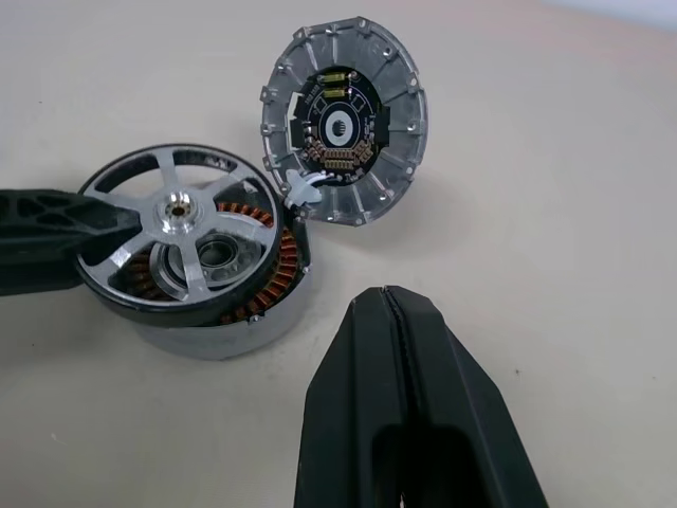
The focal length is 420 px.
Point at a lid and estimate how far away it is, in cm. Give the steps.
Location: (344, 124)
Opposite edges: (341, 21), (347, 224)
Size in the image = √((347 - 341)² + (224 - 21)²) = 203 px
Actual size ≈ 8.8 cm
Depth = focal length · actual size / size in the image = 420 · 8.8 / 203 = 18.2 cm
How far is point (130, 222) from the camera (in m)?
0.170
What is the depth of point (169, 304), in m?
0.158
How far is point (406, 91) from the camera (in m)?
0.167
